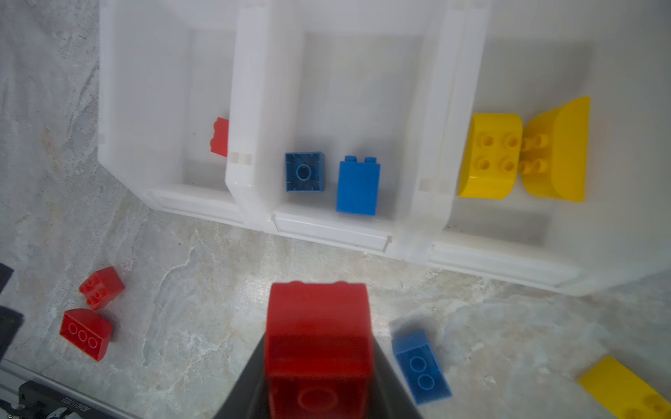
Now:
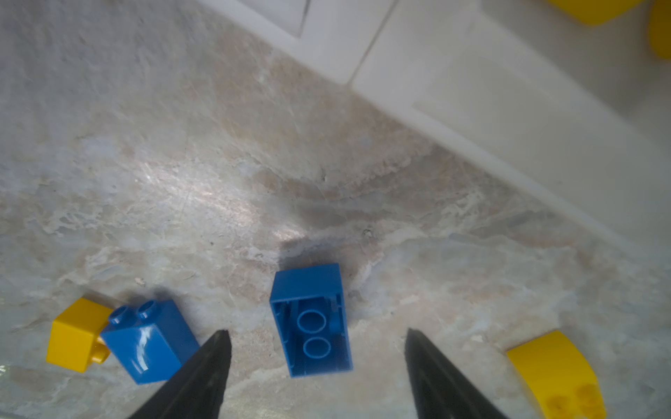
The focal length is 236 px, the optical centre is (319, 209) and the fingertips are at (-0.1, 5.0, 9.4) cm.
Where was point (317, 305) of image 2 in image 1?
[418, 353]
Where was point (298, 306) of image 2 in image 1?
[408, 354]
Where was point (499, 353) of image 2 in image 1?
[571, 381]
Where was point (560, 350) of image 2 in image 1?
[615, 371]
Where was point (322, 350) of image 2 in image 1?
[429, 384]
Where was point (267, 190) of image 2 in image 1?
[377, 297]
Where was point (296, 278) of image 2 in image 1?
[403, 341]
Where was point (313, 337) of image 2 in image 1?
[422, 375]
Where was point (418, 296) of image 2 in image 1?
[482, 343]
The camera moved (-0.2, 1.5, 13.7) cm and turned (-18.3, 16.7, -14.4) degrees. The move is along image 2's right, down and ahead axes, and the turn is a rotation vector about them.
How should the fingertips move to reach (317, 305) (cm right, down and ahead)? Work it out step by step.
In image 1: (418, 353)
Lens distortion: small, but non-square pixels can throw off triangulation
Estimated depth ≈ 10.4 cm
Right of the camera ≈ -0.1 cm
Down from the camera ≈ 4.0 cm
From the fingertips = (right, down, depth) − fingertips = (-0.1, 4.0, 10.4) − (-0.1, 5.0, 9.4) = (0.0, -1.0, 1.0) cm
If I closed now, would that point be between the fingertips? maybe
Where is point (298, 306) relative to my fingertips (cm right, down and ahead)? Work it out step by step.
In image 1: (408, 354)
Lens distortion: small, but non-square pixels can throw off triangulation
Estimated depth ≈ 11.1 cm
Right of the camera ≈ -1.0 cm
Down from the camera ≈ 4.3 cm
From the fingertips = (right, down, depth) − fingertips = (-1.0, 4.3, 11.1) − (-0.1, 5.0, 9.4) = (-0.9, -0.7, 1.7) cm
If I closed now, would that point be between the fingertips? no
